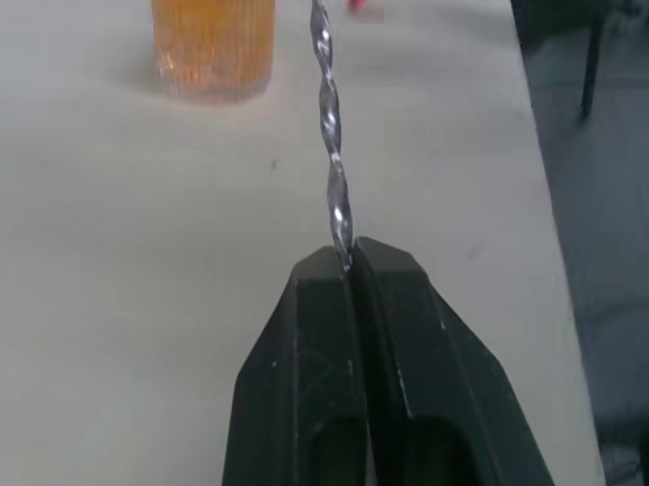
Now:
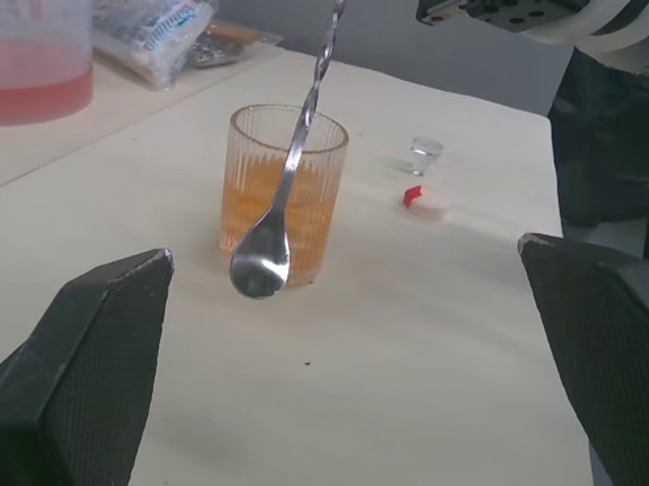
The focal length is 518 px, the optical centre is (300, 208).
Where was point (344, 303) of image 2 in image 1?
[300, 106]
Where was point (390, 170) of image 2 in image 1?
out of view
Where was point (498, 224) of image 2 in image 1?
[450, 19]
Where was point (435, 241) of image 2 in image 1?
[388, 41]
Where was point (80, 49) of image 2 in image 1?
out of view
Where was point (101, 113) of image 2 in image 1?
out of view
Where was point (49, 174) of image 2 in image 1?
out of view
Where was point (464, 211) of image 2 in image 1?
[414, 10]
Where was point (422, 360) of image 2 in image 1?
[388, 148]
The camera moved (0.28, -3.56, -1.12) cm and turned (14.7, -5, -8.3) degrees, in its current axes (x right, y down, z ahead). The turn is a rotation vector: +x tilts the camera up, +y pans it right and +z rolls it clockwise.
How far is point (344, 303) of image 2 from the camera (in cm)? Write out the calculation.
Match in image 1: (300, 106)
Lens distortion: small
Corrected for the turn = (300, 106) rotated by (-14.7, 5, 8.3) degrees = (350, 244)
Disparity in y = 244 - 303 = -59 px
Pixels from centre = 244 - 208 = 36 px
Depth = (focal length × move down - pixels from centre × move ahead) / disparity = (518 × (-3.56) - 36 × (-1.12)) / (-59) = (-1844.08 - (-40.32)) / (-59) = -1803.76 / (-59) = 30.6 cm
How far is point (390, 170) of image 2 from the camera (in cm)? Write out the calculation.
Match in image 1: out of view, so can't triangulate
Depth ≈ 47.7 cm
